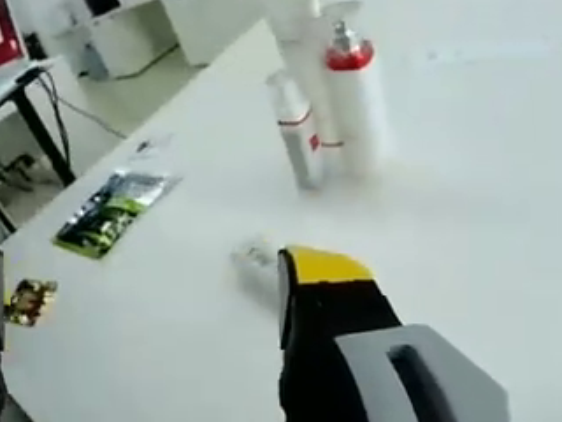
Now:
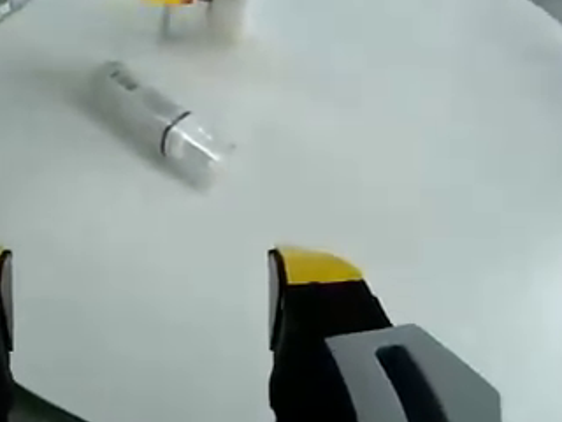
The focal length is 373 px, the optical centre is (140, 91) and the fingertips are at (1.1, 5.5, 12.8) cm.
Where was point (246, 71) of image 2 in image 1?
[392, 204]
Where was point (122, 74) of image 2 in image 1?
[258, 250]
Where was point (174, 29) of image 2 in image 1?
[313, 180]
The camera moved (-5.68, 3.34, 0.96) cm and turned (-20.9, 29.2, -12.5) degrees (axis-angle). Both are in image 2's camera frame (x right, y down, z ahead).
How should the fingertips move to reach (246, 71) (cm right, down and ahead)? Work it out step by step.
Same point in image 1: (392, 204)
Lens distortion: too large to triangulate
Depth by eye ~ 33.3 cm
Right of the camera ~ 9.7 cm
Down from the camera ~ -1.9 cm
From the fingertips = (right, down, depth) - fingertips = (9.7, -1.9, 33.3) - (1.1, 5.5, 12.8) = (8.6, -7.4, 20.5) cm
Between the fingers? no
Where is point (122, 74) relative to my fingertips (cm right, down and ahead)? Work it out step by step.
Same point in image 1: (258, 250)
Lens distortion: too large to triangulate
Depth by eye ~ 28.2 cm
Right of the camera = (x - centre x) * depth / focal length = (122 - 140) * 28.2 / 373 = -1.4 cm
Down from the camera = (y - centre y) * depth / focal length = (74 - 91) * 28.2 / 373 = -1.3 cm
From the fingertips = (right, down, depth) - fingertips = (-1.4, -1.3, 28.2) - (1.1, 5.5, 12.8) = (-2.5, -6.8, 15.4) cm
Between the fingers? no
